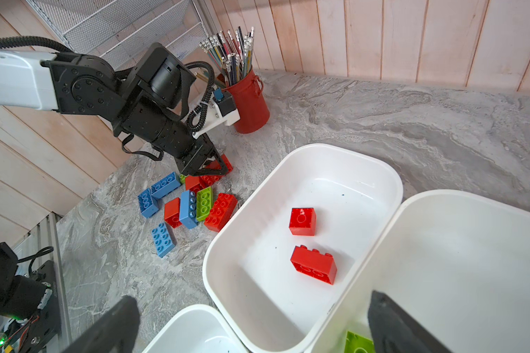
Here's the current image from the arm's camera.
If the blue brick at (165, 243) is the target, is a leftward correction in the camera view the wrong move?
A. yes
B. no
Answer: B.
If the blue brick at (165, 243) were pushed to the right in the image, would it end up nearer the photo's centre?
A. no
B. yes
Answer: B.
